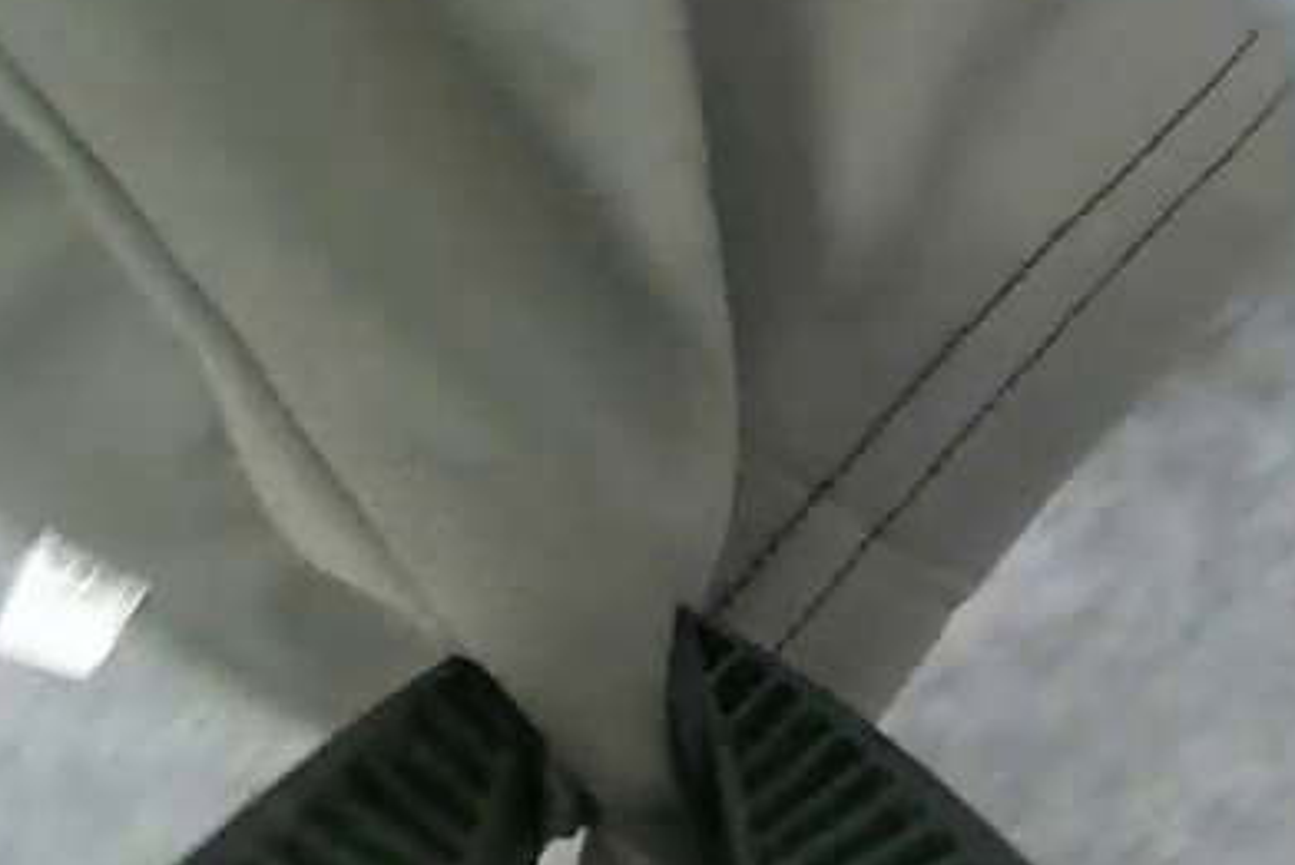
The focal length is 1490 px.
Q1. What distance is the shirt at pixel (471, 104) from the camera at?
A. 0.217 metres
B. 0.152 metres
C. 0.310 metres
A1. B

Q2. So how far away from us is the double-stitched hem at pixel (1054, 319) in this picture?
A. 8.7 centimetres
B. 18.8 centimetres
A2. B

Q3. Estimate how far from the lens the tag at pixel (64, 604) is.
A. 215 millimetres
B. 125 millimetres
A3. A

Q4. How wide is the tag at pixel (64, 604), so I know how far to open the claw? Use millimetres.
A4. 16 millimetres

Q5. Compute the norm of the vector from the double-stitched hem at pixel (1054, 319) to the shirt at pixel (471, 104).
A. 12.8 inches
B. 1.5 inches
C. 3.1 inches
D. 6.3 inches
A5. C

